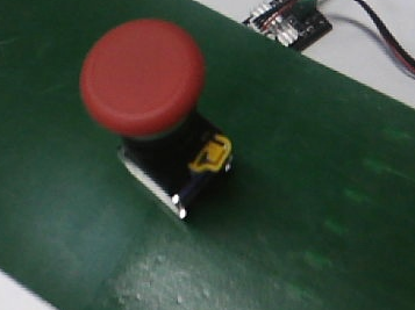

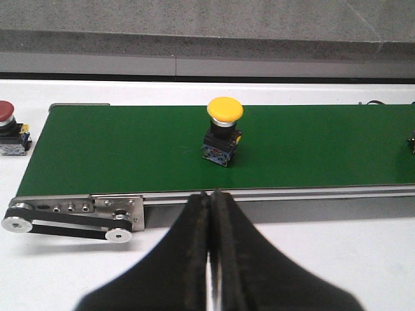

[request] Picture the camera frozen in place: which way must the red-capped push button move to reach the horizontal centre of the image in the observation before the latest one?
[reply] Right.
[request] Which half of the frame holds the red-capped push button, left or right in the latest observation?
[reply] Left.
